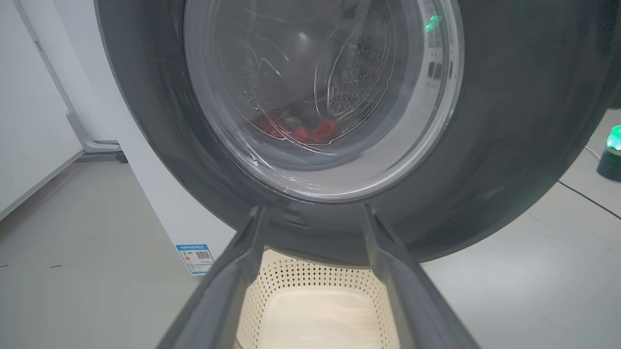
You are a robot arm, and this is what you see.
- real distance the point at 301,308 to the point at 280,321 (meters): 0.046
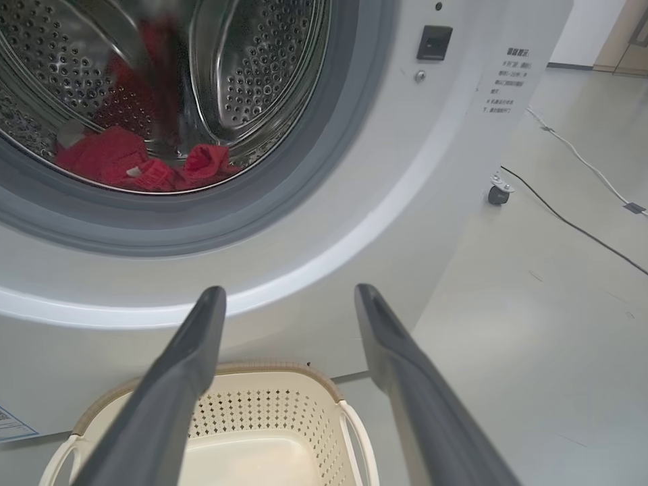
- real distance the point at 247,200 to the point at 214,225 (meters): 0.032
